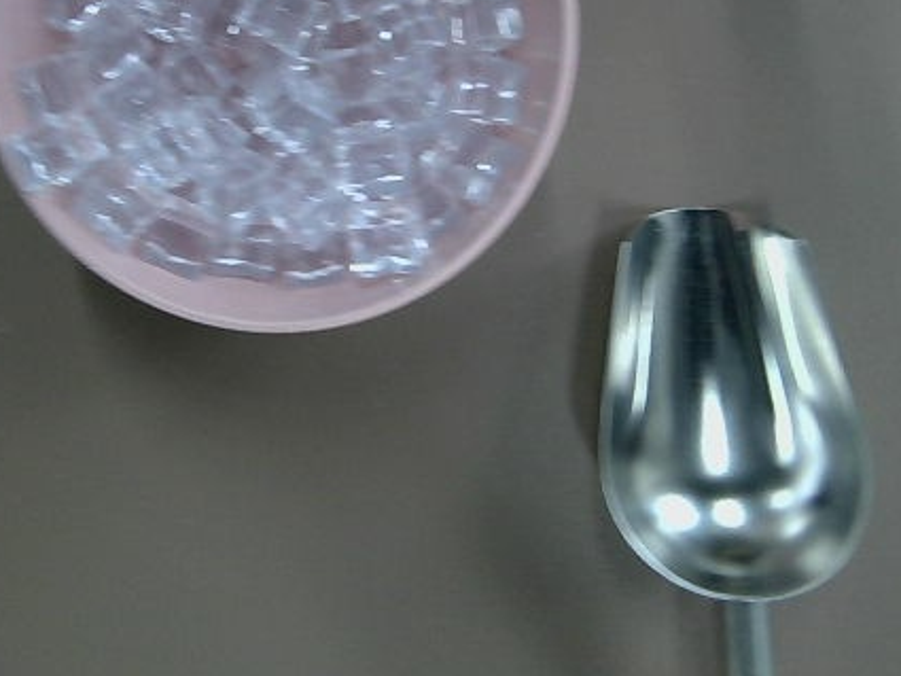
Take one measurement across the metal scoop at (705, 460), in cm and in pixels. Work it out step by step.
Actual size: about 10.1 cm
Edges: (601, 460), (868, 460)
Size in the image = 868 - 601 = 267 px
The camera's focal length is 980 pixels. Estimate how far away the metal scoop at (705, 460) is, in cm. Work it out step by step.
Distance from the camera = focal length * actual size / size in the image = 980 * 10.1 / 267 = 37.1 cm
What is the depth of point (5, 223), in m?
0.425
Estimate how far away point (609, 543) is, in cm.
41.2
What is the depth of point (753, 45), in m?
0.405
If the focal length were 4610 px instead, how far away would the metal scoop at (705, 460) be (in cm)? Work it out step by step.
Distance from the camera = focal length * actual size / size in the image = 4610 * 10.1 / 267 = 174.4 cm
